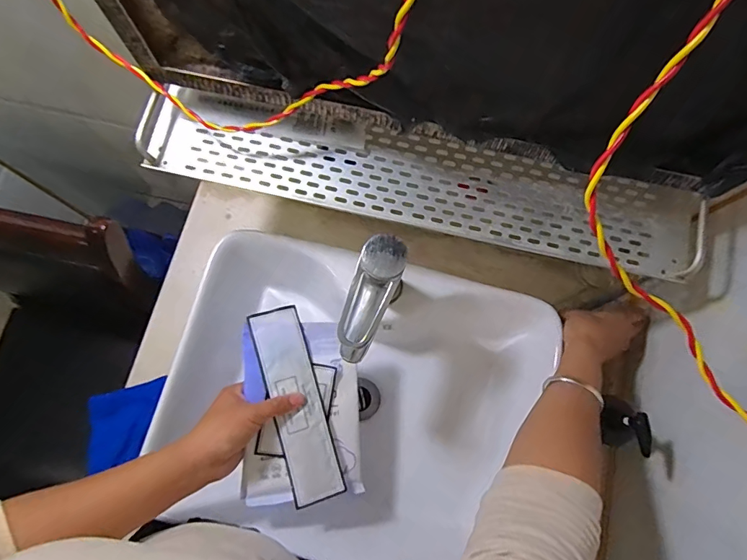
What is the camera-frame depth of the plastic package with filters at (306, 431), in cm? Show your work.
Opposite edges: (296, 308), (296, 508)
Actual span across the view ≈ 23.2 cm
Apparent span = 508 - 308 = 200 px
Focal length ≈ 440 px
Depth = focal length * actual span / apparent span = 440 * 23.2 / 200 = 51.0 cm
